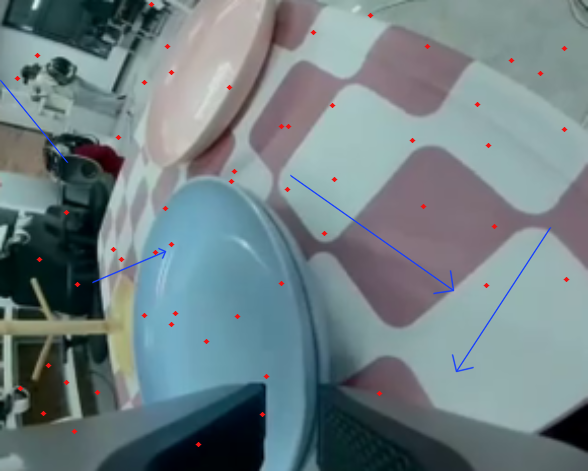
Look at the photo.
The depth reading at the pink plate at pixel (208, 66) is 13in.
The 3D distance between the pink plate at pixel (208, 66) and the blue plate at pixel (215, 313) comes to 13in.
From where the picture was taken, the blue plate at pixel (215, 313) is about 7in away.
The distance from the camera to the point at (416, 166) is 5in.
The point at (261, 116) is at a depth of 9in.
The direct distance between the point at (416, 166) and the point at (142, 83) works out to 162in.
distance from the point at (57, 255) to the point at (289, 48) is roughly 79in
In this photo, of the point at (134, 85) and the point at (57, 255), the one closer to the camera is the point at (57, 255).
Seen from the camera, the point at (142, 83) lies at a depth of 123in.
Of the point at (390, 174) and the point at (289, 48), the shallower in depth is the point at (390, 174).
